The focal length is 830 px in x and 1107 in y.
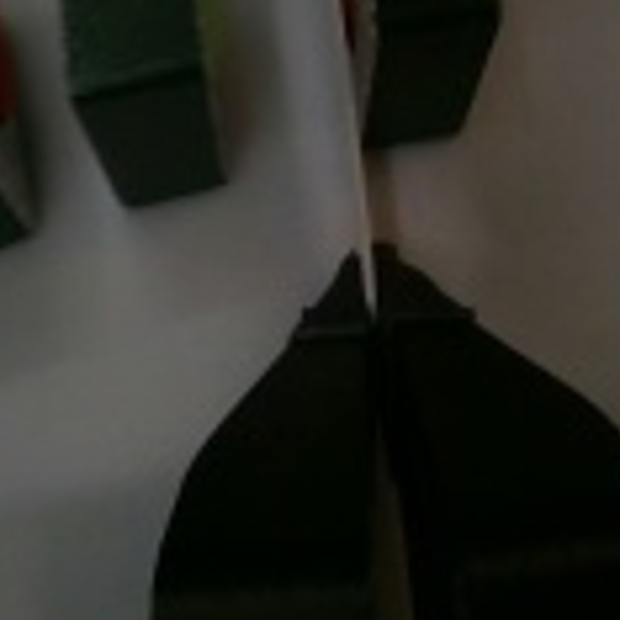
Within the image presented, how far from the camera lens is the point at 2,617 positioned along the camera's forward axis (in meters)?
0.141

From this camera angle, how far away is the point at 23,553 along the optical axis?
14.3 cm

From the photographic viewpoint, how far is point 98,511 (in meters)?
0.143

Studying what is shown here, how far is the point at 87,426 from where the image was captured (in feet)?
0.477

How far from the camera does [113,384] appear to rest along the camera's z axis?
14.6 cm

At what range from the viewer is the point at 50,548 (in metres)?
0.143

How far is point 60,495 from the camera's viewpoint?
14.4cm

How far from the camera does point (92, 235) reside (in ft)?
0.494
